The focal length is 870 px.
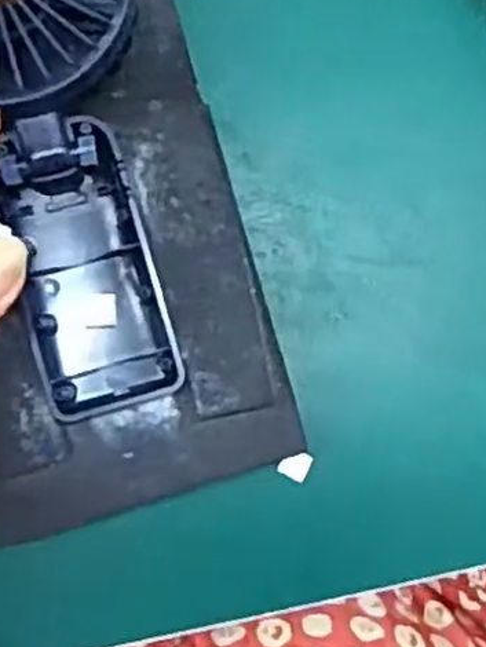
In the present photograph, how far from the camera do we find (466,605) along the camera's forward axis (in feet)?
1.39

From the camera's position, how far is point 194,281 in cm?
29.3

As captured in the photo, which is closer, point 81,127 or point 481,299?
point 81,127

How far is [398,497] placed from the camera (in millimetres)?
331

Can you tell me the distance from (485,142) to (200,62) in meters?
0.11

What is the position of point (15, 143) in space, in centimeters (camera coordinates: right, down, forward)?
(-7.4, -5.8, 29.0)

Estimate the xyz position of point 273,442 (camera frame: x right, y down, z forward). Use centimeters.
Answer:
(1.1, 4.2, 31.0)

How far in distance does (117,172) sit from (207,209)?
0.104ft

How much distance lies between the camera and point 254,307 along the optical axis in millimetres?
302

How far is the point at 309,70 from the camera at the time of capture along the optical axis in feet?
1.10

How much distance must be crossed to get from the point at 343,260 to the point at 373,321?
26 millimetres

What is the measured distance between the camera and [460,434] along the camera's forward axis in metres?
0.33

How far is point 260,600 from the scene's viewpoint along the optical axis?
1.080 ft

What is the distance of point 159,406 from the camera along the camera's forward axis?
30.5cm

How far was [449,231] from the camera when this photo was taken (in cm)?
33.3

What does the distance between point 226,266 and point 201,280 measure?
1.0 centimetres

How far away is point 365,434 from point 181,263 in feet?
0.33

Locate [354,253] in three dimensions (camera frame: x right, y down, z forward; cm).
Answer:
(4.3, -2.7, 33.2)

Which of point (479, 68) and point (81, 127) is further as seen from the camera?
point (479, 68)

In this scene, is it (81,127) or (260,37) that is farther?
(260,37)

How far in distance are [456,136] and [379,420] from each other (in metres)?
0.11
